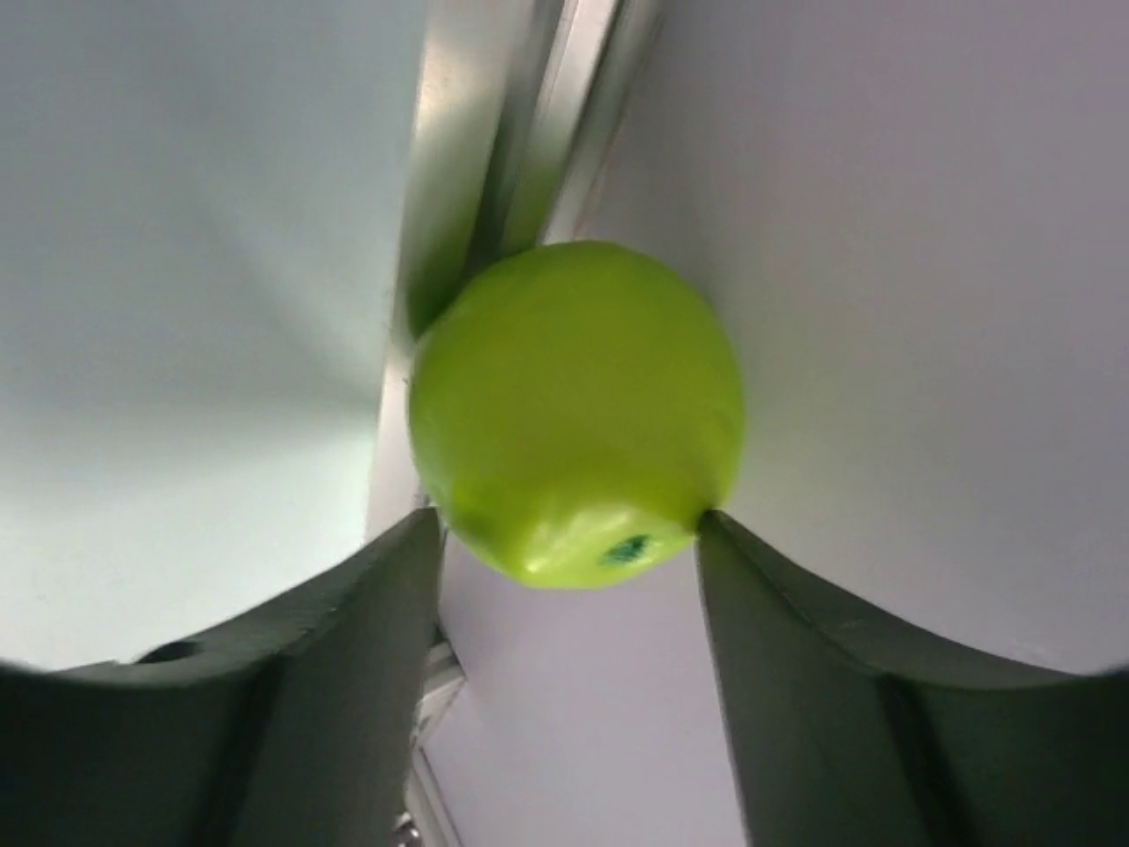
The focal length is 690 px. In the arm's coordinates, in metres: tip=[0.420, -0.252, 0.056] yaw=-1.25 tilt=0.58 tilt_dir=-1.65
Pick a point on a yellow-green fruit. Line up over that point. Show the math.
Yellow-green fruit: at (577, 413)
Going straight down, the gripper lands at: (567, 506)
Error right in the image ≈ 0.006 m
Error up in the image ≈ 0.028 m
Image right, in the arm's axes = (cos(yaw), sin(yaw)) = (cos(-1.25), sin(-1.25)) = (0.315, -0.949)
Image up, in the arm's axes = (-sin(yaw), cos(yaw)) = (0.949, 0.315)
Move = error right × image right + error up × image up = 0.006 × (0.315, -0.949) + 0.028 × (0.949, 0.315) = (0.028, 0.003) m
New position = tip + move = (0.420, -0.252) + (0.028, 0.003) = (0.448, -0.249) m
Length of the move = √(0.028² + 0.003²) = 0.028 m
Lined up before moving (within 0.02 m)? 0.028 ≥ 0.02, so no
